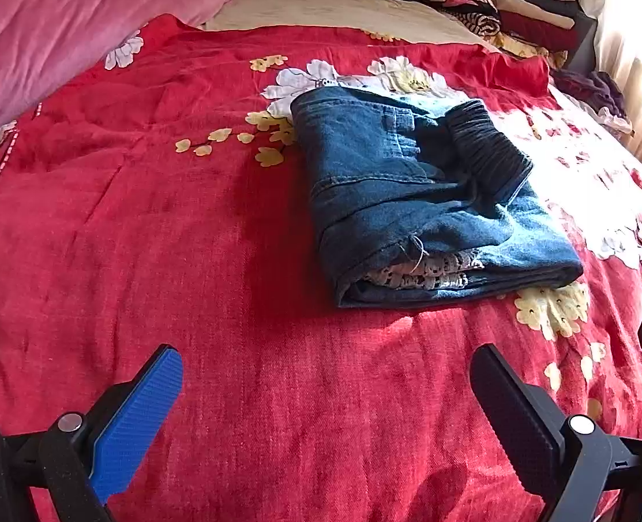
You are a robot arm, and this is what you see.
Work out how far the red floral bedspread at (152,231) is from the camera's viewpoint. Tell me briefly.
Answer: From the viewpoint of this photo, the red floral bedspread at (152,231) is 20.3 cm away.
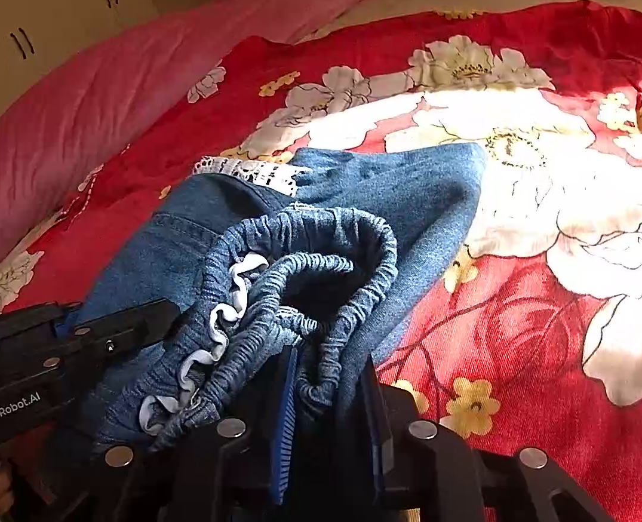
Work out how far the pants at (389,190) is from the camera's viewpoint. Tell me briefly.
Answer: From the viewpoint of this photo, the pants at (389,190) is 16.8 cm away.
